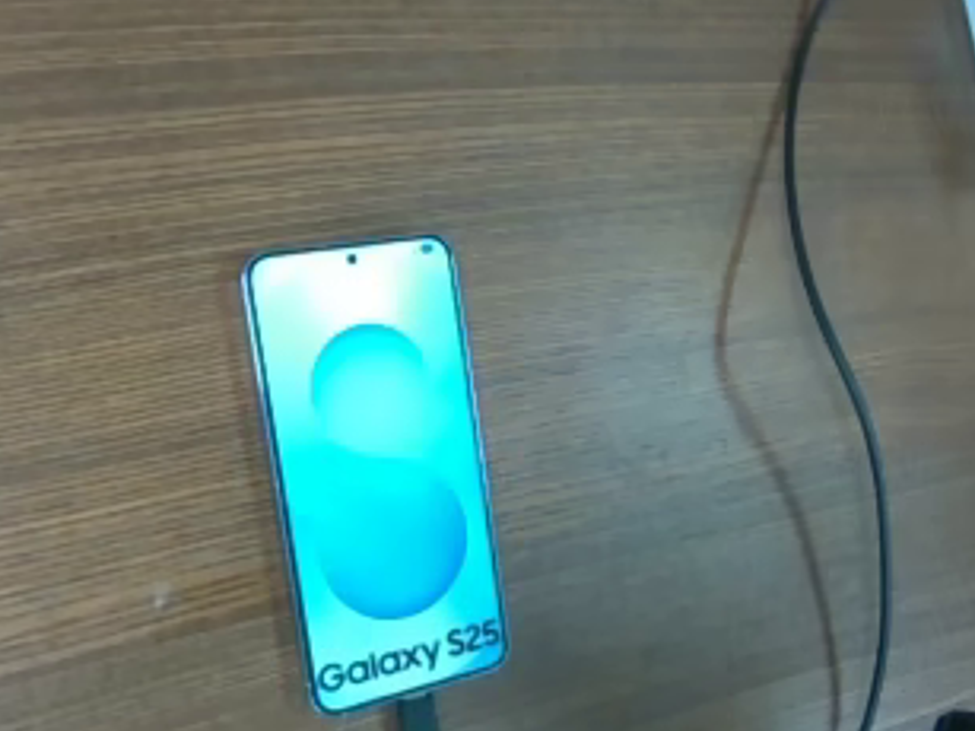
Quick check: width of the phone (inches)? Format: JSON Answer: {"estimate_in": 2.7}
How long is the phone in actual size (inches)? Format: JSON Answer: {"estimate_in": 5.7}
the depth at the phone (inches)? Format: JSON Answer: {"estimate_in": 12.8}
